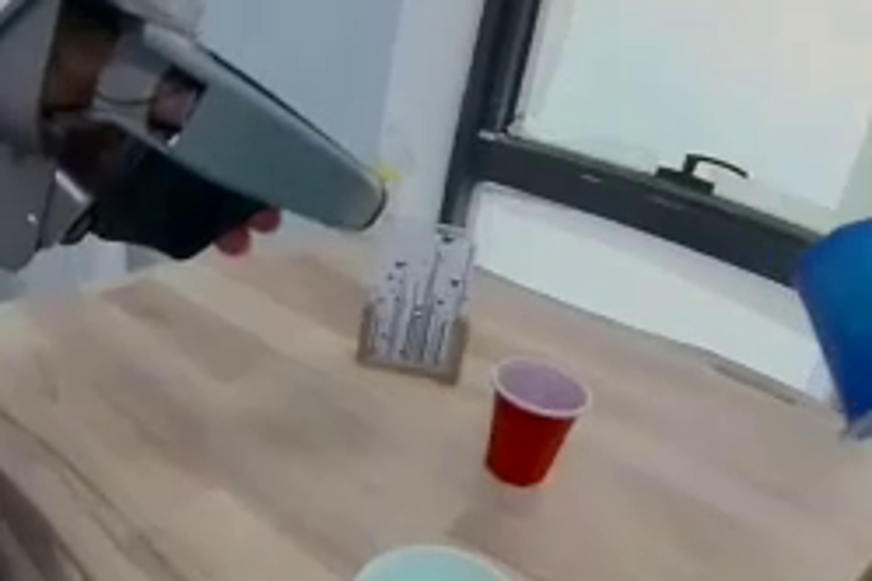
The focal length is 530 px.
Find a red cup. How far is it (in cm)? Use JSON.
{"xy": [527, 418], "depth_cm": 35.8}
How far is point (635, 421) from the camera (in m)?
0.52
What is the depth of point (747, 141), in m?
0.88
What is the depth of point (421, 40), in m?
0.86
